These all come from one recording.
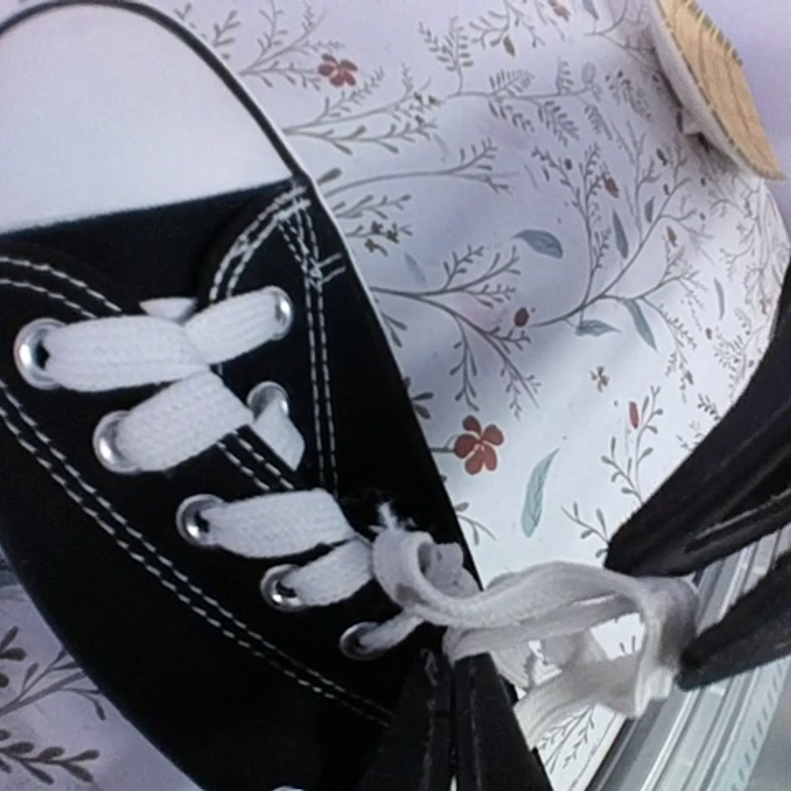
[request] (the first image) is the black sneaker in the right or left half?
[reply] Left.
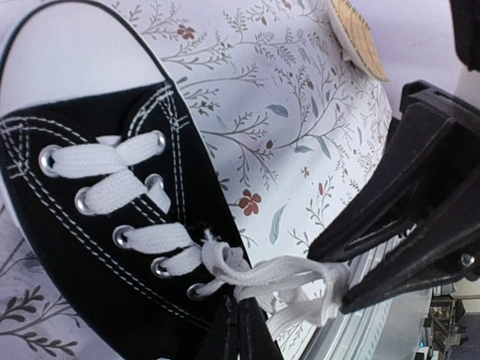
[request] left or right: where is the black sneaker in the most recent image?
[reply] Left.
